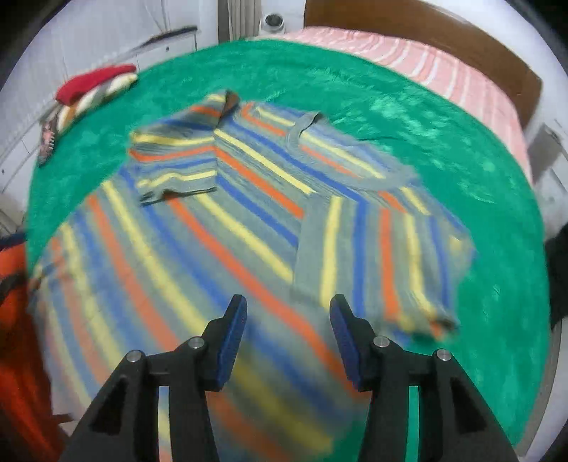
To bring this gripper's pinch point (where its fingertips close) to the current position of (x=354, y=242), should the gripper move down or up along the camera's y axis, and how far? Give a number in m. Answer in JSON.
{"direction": "up", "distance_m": 0.038}

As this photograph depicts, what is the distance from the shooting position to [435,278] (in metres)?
0.166

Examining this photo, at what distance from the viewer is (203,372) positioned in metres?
0.063

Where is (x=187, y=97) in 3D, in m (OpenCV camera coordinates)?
(-0.207, -0.305, 0.343)

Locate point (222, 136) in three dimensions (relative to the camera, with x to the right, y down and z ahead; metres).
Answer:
(-0.091, -0.151, 0.270)

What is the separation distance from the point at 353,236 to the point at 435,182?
180 mm

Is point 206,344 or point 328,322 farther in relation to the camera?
point 328,322

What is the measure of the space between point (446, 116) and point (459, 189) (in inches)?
14.52

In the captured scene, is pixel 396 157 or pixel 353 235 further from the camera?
pixel 396 157

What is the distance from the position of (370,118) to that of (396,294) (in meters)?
0.317

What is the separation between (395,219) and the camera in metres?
0.209

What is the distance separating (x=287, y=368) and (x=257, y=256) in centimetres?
9.3

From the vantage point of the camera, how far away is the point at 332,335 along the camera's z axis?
0.152 meters

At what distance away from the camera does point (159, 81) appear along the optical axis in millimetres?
423

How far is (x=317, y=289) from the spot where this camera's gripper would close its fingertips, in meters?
0.047

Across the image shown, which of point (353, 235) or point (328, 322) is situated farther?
point (353, 235)

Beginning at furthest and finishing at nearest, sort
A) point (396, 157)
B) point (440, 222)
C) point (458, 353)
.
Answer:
point (396, 157) → point (440, 222) → point (458, 353)

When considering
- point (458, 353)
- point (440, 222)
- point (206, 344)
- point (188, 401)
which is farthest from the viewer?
point (440, 222)

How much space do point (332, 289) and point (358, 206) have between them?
0.094m

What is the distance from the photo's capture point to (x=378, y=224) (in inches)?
8.08

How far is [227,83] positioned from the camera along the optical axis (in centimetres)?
37.5

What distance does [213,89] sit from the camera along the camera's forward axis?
35.9 cm

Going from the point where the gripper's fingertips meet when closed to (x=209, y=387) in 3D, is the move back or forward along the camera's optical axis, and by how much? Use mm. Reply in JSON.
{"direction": "back", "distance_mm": 69}

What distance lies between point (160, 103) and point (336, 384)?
1.797 feet

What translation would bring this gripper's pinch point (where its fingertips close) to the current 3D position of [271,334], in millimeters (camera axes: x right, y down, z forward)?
(-13, 29, 20)

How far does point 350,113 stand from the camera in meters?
0.329

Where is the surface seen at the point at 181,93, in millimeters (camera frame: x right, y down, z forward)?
(-233, -333, 356)
